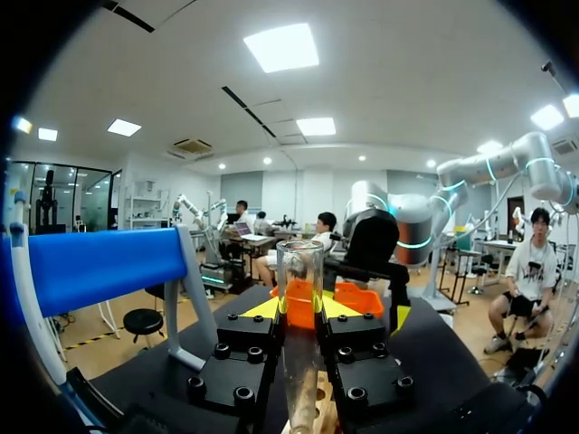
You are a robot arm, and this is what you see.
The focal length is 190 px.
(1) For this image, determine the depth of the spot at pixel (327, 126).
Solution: about 2.857 metres
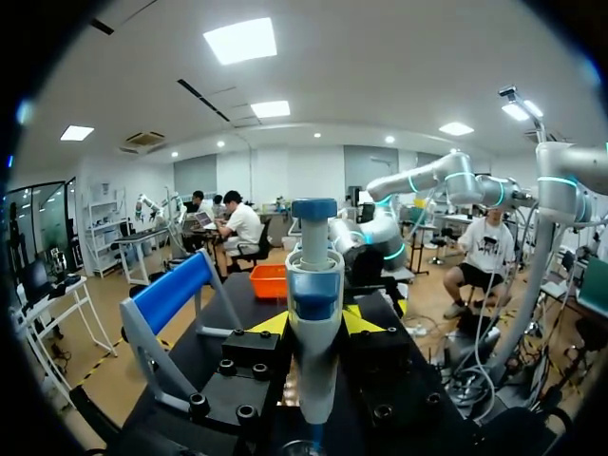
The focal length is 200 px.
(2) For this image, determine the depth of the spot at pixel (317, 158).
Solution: about 5.304 metres
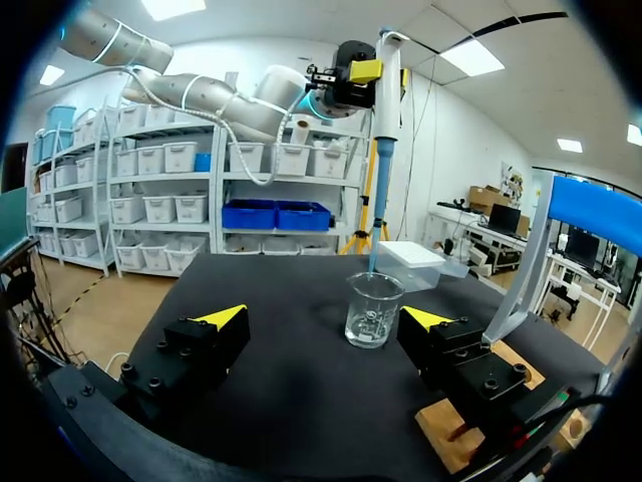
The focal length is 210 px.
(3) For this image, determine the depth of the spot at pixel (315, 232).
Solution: about 1.672 metres
